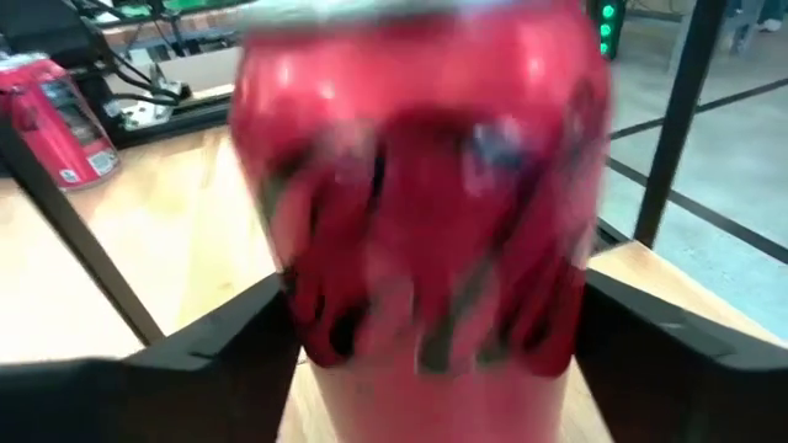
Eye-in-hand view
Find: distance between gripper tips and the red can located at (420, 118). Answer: Around 2.5 in, I'd say.
